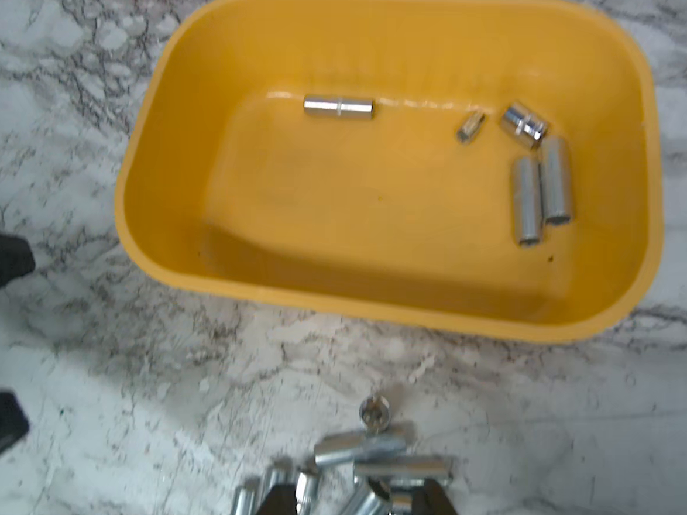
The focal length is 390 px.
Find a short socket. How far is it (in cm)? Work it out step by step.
Pixel: (526, 127)
Opposite edges: (505, 111), (541, 138)
Apparent span = √((541 - 505)² + (138 - 111)²) = 45 px
True span ≈ 2.7 cm
Distance from the camera = focal length · true span / apparent span = 390 · 2.7 / 45 = 23.4 cm
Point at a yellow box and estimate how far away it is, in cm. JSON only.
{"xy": [277, 205], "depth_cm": 25.5}
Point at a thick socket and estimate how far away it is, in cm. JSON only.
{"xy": [366, 507], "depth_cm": 18.6}
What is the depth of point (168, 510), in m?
0.21
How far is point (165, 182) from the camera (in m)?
0.22
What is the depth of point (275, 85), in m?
0.26
